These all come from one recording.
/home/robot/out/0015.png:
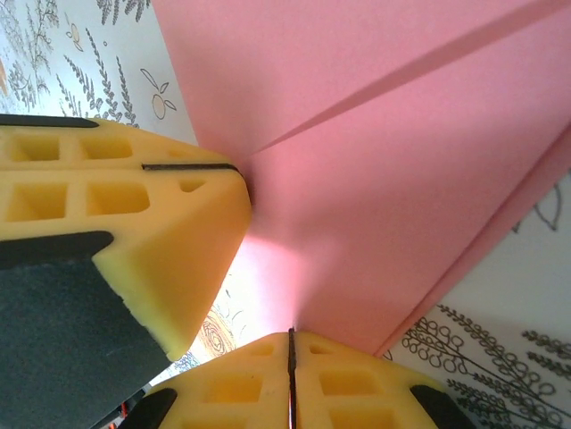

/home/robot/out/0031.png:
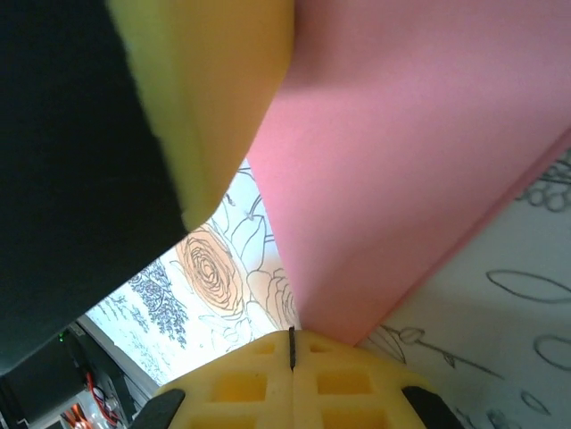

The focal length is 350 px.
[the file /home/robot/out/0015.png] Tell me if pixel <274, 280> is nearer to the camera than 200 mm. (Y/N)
Y

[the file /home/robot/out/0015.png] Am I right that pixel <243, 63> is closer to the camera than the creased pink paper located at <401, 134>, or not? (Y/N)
N

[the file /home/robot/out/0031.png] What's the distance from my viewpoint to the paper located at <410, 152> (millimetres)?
56 mm

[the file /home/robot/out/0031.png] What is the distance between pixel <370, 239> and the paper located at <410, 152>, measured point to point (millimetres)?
19 mm

